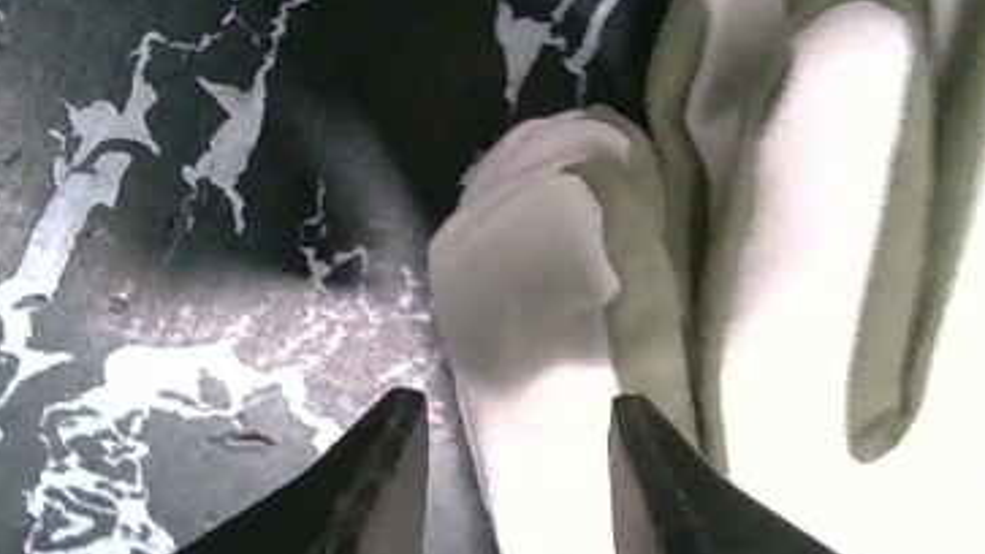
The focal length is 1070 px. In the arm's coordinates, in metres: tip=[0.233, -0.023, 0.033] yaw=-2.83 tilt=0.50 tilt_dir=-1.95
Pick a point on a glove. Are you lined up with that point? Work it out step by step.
Glove: at (926, 229)
Going straight down, the gripper lands at: (506, 396)
Offset right in the image ≈ 0.066 m
Offset up in the image ≈ 0.018 m
Image right, in the arm's axes = (cos(yaw), sin(yaw)) = (cos(-2.83), sin(-2.83)) = (-0.952, -0.307)
Image up, in the arm's axes = (-sin(yaw), cos(yaw)) = (0.307, -0.952)
Move = offset right × image right + offset up × image up = 0.066 × (-0.952, -0.307) + 0.018 × (0.307, -0.952) = (-0.057, -0.037) m
New position = tip + move = (0.233, -0.023) + (-0.057, -0.037) = (0.176, -0.060) m
Length of the move = √((-0.057)² + (-0.037)²) = 0.068 m
Lined up (within 0.02 m)? 0.068 ≥ 0.02, so no
